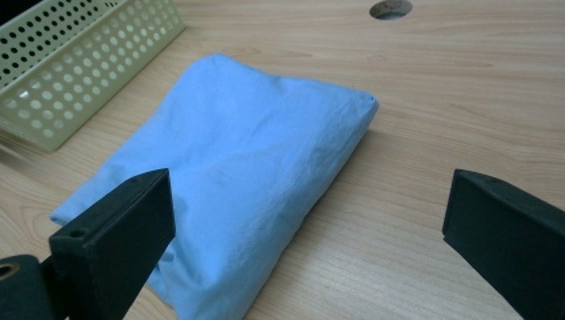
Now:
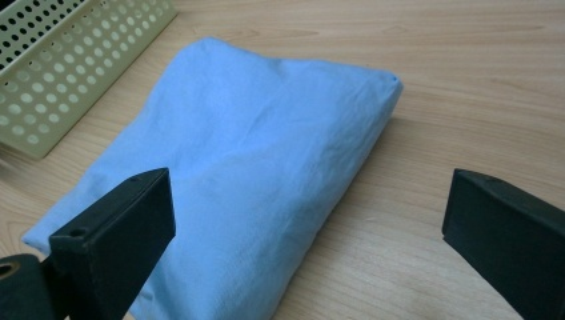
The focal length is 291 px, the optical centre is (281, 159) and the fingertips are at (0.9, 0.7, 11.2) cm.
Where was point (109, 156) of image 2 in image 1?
[127, 150]
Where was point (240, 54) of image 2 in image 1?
[246, 70]
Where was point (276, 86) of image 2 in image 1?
[275, 98]
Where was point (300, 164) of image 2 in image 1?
[293, 161]
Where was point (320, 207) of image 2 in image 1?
[308, 196]
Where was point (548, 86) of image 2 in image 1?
[492, 112]
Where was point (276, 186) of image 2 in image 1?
[273, 176]
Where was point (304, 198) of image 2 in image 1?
[296, 187]
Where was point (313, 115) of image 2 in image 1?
[305, 123]
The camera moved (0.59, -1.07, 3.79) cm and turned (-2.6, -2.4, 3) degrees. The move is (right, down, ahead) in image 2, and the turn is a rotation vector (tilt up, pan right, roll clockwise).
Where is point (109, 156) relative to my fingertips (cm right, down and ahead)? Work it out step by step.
In image 1: (127, 150)
Lens distortion: small
Without the rotation = (127, 150) rotated by (2.6, 2.4, -3) degrees = (141, 145)
Disparity in x = 141 - 109 = 32 px
Pixels from centre = 141 - 281 = -140 px
Depth = (focal length * move right - pixels from centre * move ahead) / disparity = (291 * 0.59 - (-140) * 3.79) / 32 = (171.69 - (-530.6)) / 32 = 702.29 / 32 = 21.9 cm
Right of the camera = (x - centre x) * depth / focal length = (109 - 281) * 21.9 / 291 = -12.9 cm
Down from the camera = (y - centre y) * depth / focal length = (156 - 159) * 21.9 / 291 = -0.2 cm
Offset = (right, down, depth) - fingertips = (-12.9, -0.2, 21.9) - (0.9, 0.7, 11.2) = (-13.8, -0.9, 10.7) cm
Is that point where the fingertips would close? no
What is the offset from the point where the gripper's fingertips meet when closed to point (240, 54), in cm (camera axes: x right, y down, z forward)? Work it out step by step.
In image 1: (246, 70)
Lens distortion: small
Without the rotation = (246, 70) rotated by (2.6, 2.4, -3) degrees = (253, 57)
Disparity in x = 253 - 240 = 13 px
Pixels from centre = 253 - 281 = -28 px
Depth = (focal length * move right - pixels from centre * move ahead) / disparity = (291 * 0.59 - (-28) * 3.79) / 13 = (171.69 - (-106.12)) / 13 = 277.81 / 13 = 21.4 cm
Right of the camera = (x - centre x) * depth / focal length = (240 - 281) * 21.4 / 291 = -3.0 cm
Down from the camera = (y - centre y) * depth / focal length = (54 - 159) * 21.4 / 291 = -7.7 cm
Offset = (right, down, depth) - fingertips = (-3.0, -7.7, 21.4) - (0.9, 0.7, 11.2) = (-3.9, -8.4, 10.2) cm
Is that point where the fingertips would close? no
